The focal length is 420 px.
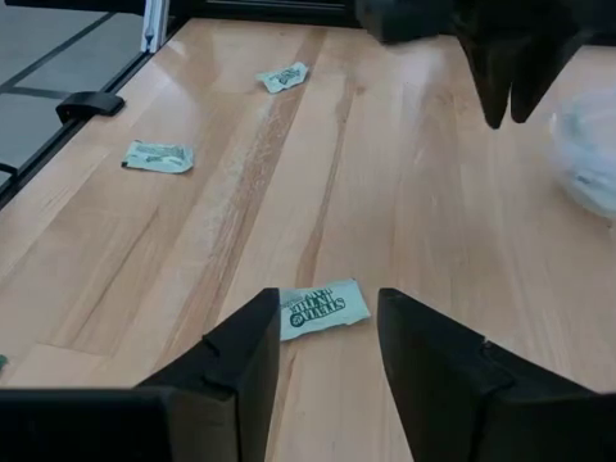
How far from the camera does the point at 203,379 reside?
60 mm

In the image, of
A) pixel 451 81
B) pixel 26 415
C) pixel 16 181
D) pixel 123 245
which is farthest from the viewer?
pixel 451 81

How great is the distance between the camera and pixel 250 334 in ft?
0.251

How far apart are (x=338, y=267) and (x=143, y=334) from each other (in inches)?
4.67

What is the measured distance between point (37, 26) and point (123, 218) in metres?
3.010

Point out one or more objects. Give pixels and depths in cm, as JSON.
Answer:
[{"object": "sachet", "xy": [322, 308], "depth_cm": 23.4}]

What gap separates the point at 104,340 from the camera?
0.218 meters

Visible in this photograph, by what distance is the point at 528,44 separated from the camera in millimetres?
237

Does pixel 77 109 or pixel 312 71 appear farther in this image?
pixel 312 71

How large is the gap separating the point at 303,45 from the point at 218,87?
12.8cm

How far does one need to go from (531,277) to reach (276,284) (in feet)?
0.502

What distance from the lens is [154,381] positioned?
0.195 feet

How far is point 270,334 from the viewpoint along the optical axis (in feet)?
0.271

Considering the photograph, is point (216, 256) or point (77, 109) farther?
point (77, 109)

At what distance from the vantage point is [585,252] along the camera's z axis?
27.0 cm

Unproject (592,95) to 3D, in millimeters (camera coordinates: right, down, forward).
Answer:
(267, -128, 403)

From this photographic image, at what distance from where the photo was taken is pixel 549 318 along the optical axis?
23.5 centimetres

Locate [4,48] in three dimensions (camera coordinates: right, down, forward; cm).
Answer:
(-175.0, -105.4, 229.2)
